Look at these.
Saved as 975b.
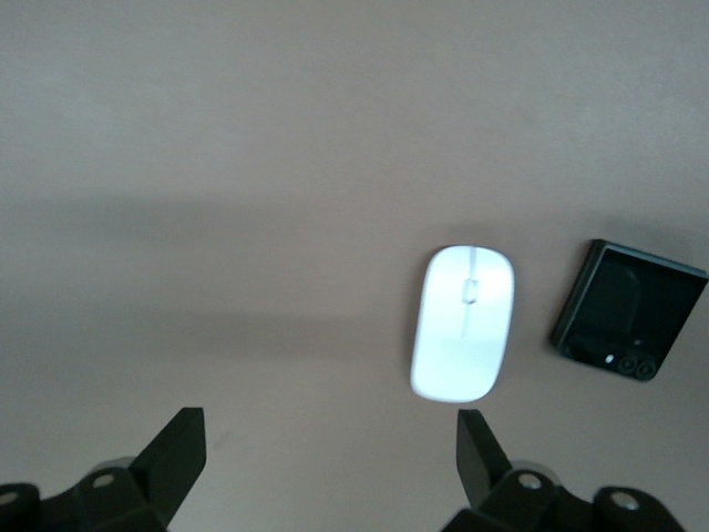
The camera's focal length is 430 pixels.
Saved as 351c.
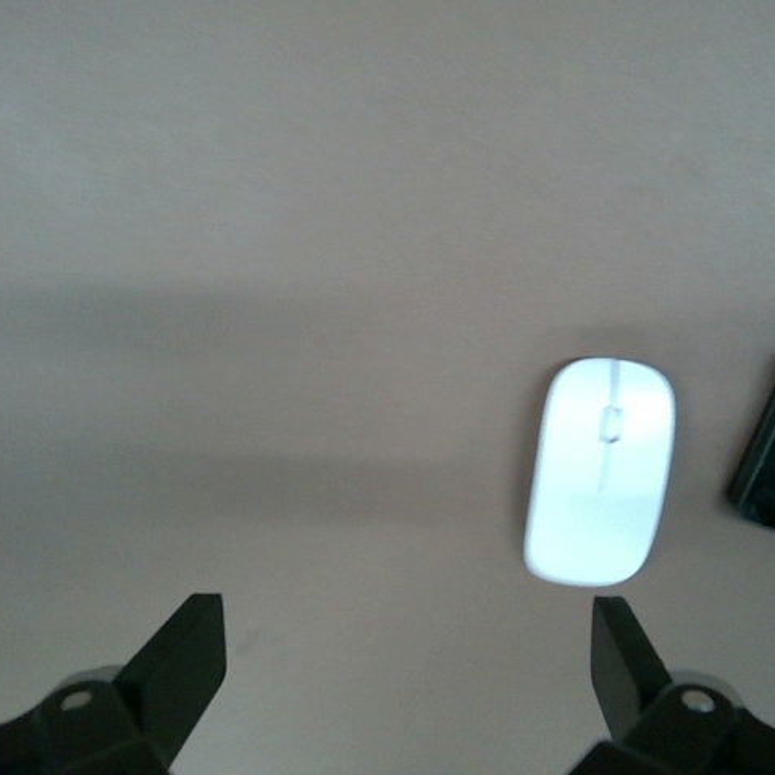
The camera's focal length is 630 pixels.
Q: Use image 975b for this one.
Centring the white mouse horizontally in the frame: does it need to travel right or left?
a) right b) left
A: b)
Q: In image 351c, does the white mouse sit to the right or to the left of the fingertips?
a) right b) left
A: a)
